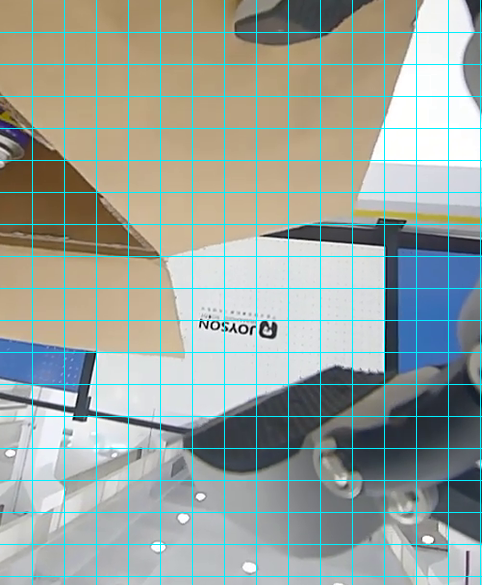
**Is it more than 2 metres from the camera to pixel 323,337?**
Yes

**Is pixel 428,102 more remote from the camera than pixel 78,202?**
Yes

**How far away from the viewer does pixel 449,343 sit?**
2.37 metres

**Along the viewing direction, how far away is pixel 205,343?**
2.47 metres

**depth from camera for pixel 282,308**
2.47 metres

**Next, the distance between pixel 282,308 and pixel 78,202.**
2.19 metres

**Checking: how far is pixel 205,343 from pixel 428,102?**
2.18 metres

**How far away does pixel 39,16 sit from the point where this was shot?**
0.11 metres

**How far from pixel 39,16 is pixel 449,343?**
2.52 metres

